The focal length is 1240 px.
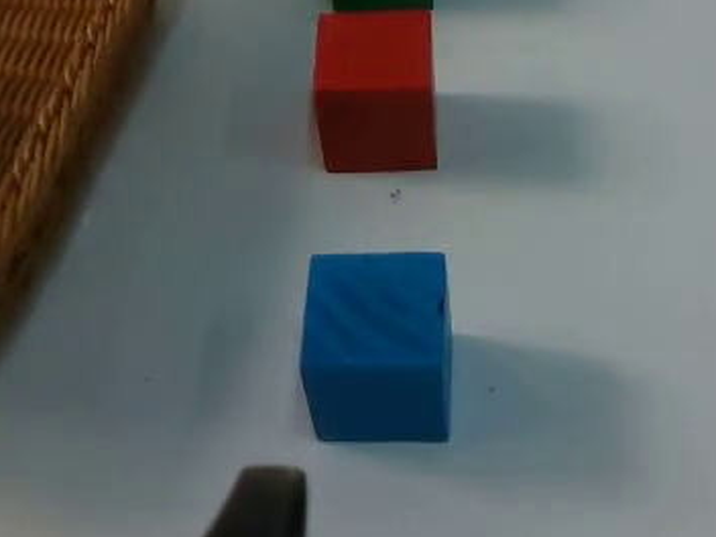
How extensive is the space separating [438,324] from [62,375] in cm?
15.9

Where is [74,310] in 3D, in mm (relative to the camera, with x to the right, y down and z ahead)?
(-116, 17, 508)

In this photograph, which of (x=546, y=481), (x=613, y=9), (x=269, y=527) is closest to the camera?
(x=269, y=527)

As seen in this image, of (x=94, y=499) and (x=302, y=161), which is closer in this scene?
(x=94, y=499)

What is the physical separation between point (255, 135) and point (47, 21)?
13.6cm

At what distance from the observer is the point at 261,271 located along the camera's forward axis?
51.3 cm

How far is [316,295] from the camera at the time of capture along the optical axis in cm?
43.5

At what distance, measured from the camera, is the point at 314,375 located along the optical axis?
1.380 feet

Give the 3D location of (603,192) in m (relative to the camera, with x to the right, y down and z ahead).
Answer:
(0.104, -0.032, 0.524)

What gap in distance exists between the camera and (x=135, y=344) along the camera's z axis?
0.494 m

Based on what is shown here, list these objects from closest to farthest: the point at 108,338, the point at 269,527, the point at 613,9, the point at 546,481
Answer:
1. the point at 269,527
2. the point at 546,481
3. the point at 108,338
4. the point at 613,9

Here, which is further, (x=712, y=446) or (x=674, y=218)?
(x=674, y=218)

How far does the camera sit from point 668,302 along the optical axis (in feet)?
1.591

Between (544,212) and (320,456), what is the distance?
14.6cm

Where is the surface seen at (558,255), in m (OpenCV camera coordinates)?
(0.082, -0.005, 0.504)

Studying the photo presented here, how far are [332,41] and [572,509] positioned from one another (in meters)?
0.216

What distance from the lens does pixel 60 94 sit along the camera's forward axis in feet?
1.696

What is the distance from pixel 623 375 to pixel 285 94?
0.702 feet

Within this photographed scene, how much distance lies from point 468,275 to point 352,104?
0.279ft

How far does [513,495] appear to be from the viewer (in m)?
0.438

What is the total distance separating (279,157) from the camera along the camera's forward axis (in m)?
0.554

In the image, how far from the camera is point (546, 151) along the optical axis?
0.542 meters
